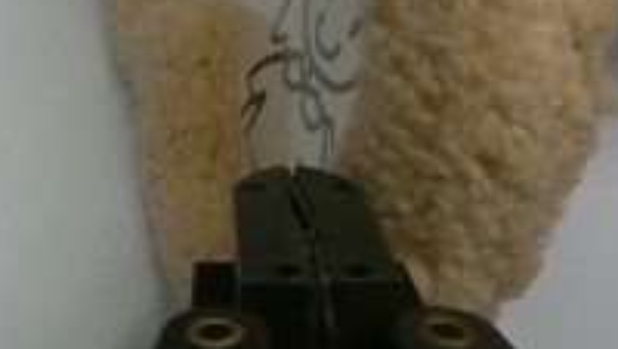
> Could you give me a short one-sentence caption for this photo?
A robot gripper reaches toward something fuzzy lying beside a line drawing on a pale surface.
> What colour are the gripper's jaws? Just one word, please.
Black
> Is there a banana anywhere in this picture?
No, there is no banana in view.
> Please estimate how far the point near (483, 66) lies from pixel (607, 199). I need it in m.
0.144
